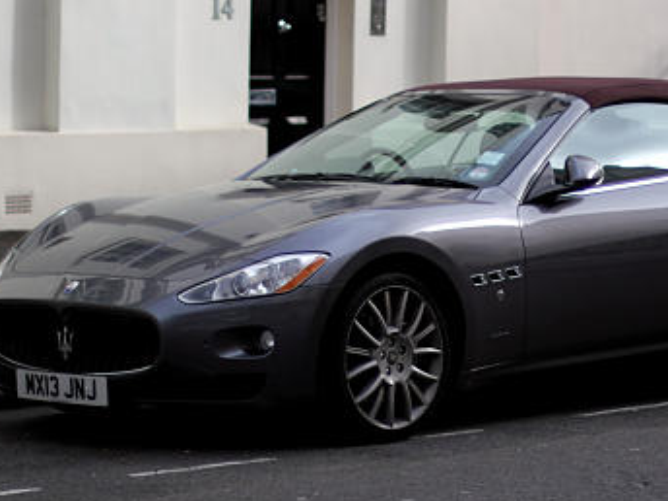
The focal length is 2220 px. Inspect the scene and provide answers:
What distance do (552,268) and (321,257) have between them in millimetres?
1268

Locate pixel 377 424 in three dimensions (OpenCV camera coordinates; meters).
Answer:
(0.18, 0.73, 9.31)

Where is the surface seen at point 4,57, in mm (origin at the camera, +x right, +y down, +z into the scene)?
(-2350, -1381, 15940)

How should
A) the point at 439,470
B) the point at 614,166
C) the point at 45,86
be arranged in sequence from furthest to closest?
1. the point at 45,86
2. the point at 614,166
3. the point at 439,470

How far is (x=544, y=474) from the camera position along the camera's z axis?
8645mm

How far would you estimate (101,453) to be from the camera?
364 inches

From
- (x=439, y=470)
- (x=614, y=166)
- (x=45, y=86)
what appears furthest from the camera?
(x=45, y=86)

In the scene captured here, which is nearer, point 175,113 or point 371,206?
point 371,206

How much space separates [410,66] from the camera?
18.5m

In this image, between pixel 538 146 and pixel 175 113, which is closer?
pixel 538 146

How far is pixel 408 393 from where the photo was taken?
938 centimetres

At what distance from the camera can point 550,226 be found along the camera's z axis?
9.86 m

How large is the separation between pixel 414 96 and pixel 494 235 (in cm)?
173

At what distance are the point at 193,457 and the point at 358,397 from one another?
73cm

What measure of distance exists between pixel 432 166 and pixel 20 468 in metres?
2.48

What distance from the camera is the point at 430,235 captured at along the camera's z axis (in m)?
9.42

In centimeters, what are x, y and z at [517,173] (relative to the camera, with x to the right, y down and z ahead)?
(82, -34, 995)

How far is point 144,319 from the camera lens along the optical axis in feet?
29.4

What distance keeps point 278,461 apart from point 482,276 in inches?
51.0

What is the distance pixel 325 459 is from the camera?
9016mm

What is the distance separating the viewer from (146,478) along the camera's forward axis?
8.64m

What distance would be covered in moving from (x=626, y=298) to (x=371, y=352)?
149 centimetres

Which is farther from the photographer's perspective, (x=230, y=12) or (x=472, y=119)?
(x=230, y=12)
